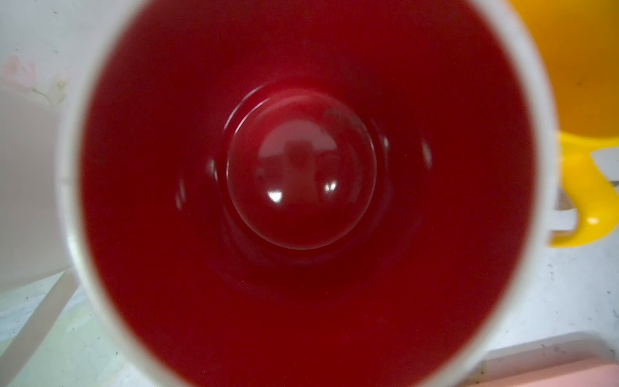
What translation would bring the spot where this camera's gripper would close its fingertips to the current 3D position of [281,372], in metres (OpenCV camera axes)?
(-0.005, -0.003, -0.034)

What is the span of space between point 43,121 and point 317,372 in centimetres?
24.5

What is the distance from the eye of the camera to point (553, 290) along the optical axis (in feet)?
0.537

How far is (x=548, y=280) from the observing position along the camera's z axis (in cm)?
16.4

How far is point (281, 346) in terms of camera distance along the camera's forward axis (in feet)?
0.226

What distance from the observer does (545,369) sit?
0.157 meters

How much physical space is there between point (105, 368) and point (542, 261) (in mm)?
327

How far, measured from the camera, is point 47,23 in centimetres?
17.1

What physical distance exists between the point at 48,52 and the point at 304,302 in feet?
0.845

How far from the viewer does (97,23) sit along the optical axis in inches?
6.78

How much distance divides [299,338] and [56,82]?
0.244 m

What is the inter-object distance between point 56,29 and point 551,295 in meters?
0.427

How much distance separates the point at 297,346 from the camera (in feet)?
0.226

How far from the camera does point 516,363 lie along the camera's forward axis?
0.521ft

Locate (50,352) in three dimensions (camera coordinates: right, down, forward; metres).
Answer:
(-0.176, 0.109, 0.152)

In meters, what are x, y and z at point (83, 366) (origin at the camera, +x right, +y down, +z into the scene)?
(-0.153, 0.118, 0.152)

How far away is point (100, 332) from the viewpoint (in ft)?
0.506

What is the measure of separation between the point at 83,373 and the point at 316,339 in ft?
0.631

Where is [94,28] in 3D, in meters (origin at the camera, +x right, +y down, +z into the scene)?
(-0.164, -0.117, 0.172)
